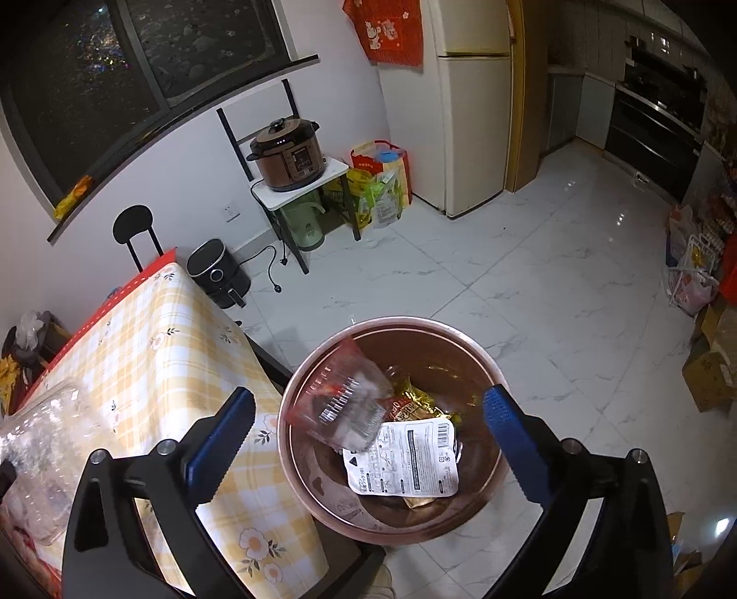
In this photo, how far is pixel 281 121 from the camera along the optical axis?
925mm

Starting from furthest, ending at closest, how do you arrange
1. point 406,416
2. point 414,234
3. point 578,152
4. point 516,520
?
point 578,152
point 414,234
point 516,520
point 406,416

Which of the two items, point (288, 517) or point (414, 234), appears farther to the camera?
point (414, 234)

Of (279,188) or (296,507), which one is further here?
(279,188)

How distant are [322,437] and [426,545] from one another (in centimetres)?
74.3

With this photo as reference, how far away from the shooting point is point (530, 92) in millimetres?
968

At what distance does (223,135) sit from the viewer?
1.019m

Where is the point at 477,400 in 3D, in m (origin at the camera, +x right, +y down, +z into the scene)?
(0.136, 0.115, 0.318)

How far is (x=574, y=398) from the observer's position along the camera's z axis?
32.04 inches

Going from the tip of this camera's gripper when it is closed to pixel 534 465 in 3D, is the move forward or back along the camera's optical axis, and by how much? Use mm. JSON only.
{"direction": "back", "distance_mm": 65}

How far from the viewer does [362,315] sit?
119.6 cm

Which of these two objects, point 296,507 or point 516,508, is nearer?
point 296,507

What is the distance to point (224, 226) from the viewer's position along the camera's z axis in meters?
1.348

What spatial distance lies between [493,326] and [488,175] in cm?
84.2

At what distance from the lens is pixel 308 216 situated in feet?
4.404

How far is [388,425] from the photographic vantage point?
0.347 meters

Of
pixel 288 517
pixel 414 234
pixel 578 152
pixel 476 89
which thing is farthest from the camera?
pixel 578 152

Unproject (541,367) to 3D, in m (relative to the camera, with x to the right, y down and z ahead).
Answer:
(0.665, 0.233, 0.913)

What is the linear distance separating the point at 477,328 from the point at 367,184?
84.4cm

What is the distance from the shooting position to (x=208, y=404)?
279 mm

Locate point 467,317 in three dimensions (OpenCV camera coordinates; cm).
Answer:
(40.5, 4.3, 109.6)

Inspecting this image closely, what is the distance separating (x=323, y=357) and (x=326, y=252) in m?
1.182

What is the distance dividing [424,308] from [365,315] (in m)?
0.246

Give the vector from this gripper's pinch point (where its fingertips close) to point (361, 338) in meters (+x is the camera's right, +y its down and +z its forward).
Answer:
(-0.008, 0.003, 0.216)

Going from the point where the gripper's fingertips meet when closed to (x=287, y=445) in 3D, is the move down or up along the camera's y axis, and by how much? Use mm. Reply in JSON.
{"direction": "down", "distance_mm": 117}

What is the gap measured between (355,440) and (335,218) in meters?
1.363

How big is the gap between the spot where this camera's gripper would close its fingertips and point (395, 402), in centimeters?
28.5
